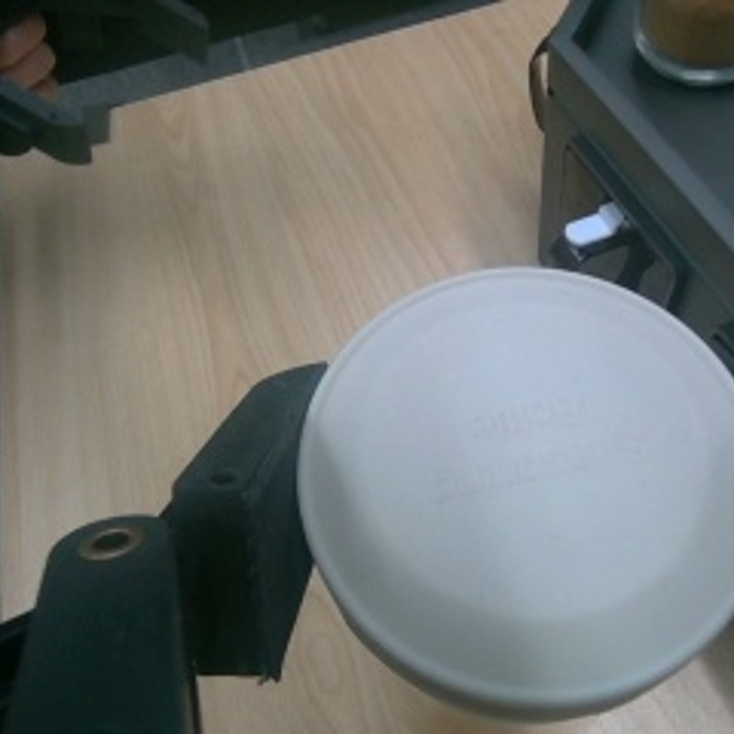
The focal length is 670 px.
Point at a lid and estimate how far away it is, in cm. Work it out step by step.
Pixel: (533, 481)
Endpoints: (367, 326), (694, 653)
Apparent size = sqrt((694 - 367)^2 + (653 - 326)^2) = 462 px
Real size: about 6.0 cm
Distance from the camera = focal length * real size / apparent size = 670 * 6.0 / 462 = 8.7 cm
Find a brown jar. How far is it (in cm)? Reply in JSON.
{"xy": [704, 38], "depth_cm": 29.5}
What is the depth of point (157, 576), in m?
0.063
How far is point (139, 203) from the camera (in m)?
0.490
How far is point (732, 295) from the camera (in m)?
0.247
